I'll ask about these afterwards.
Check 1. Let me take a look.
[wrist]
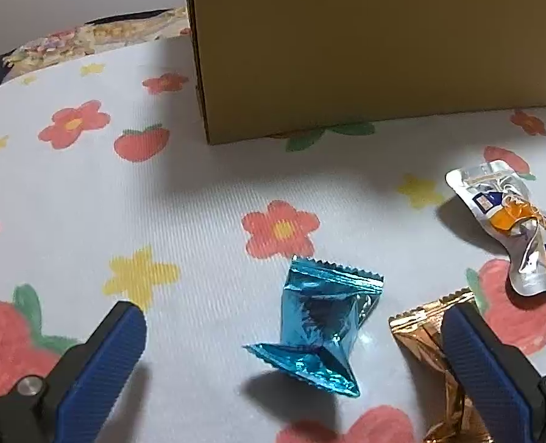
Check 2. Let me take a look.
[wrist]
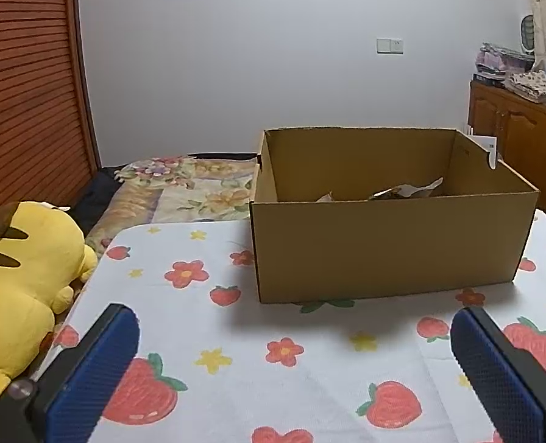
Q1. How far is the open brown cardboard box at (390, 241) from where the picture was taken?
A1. About 0.345 m from the camera.

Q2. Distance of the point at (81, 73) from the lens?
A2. 1.101 m from the camera.

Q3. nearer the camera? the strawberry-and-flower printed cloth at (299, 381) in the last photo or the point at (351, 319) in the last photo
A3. That's the strawberry-and-flower printed cloth at (299, 381) in the last photo.

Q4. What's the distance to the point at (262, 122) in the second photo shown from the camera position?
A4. The point at (262, 122) in the second photo shown sits about 2.197 m away.

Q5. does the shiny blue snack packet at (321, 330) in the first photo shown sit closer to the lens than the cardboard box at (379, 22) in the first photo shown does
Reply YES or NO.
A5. YES

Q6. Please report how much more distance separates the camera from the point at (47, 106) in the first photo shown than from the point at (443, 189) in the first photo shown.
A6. Roughly 0.063 m.

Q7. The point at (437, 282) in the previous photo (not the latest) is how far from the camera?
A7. 0.145 m or so.

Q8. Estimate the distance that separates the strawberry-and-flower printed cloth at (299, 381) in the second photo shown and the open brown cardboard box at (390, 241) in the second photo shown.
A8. About 0.156 m apart.

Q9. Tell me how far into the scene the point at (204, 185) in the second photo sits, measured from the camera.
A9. About 1.314 m.

